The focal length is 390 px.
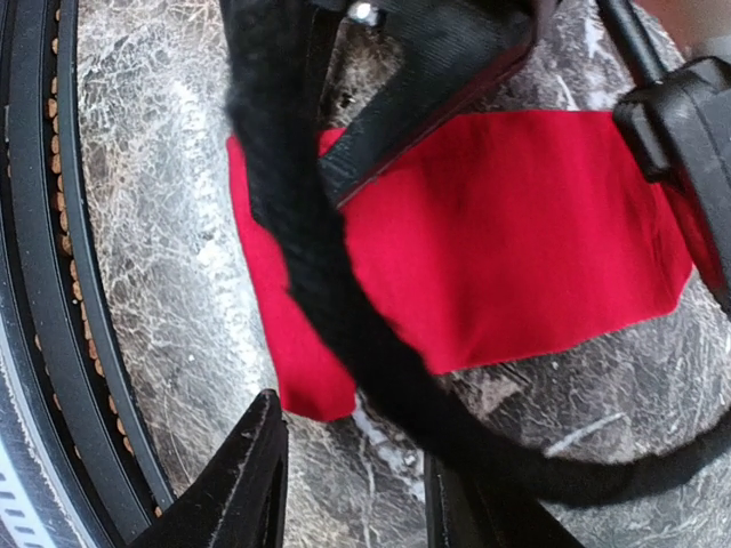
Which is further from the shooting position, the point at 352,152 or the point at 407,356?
the point at 407,356

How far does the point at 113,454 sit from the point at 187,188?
0.107 metres

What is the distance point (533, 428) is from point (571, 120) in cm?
11.1

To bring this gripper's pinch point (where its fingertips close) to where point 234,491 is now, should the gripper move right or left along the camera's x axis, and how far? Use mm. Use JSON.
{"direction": "left", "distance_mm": 18}

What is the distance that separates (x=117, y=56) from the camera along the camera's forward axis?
11.3 cm

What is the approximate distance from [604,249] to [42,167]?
21.0 cm

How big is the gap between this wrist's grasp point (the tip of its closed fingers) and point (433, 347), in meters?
0.043

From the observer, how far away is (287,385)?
0.378 ft

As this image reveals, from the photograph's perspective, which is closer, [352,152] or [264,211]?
[352,152]

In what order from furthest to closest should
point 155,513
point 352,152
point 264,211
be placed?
point 155,513 > point 264,211 > point 352,152

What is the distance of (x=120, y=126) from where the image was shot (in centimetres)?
11.6

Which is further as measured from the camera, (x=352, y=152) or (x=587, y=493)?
(x=587, y=493)

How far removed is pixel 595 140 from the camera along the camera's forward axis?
0.114 m

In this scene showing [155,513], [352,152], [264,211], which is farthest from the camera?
[155,513]

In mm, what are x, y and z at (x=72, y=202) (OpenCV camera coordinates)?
(-103, -27, 117)

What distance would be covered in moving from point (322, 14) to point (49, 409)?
17.4 centimetres

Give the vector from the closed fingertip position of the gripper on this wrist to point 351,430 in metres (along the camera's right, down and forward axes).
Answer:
(-0.002, 0.022, 0.044)

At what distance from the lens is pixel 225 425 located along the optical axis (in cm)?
12.3

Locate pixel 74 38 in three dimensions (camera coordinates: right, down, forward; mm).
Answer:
(-115, -97, 112)

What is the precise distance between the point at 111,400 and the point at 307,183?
112mm

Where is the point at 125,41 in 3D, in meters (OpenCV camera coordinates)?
(-0.087, -0.089, 0.113)

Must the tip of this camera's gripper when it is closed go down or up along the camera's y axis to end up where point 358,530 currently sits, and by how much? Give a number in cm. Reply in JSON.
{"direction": "down", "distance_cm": 6.7}

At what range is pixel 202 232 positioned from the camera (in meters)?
0.119

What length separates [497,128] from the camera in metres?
0.114

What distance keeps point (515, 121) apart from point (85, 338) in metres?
0.172

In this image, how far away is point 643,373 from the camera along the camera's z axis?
0.415 feet

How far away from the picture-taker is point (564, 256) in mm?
116
